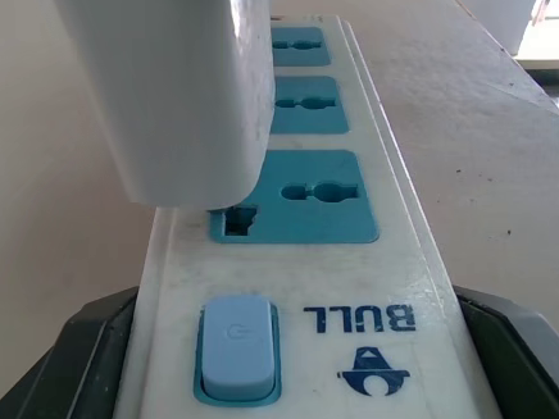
Tell me how wide the switch is. (Unit: millimetres)

11 mm

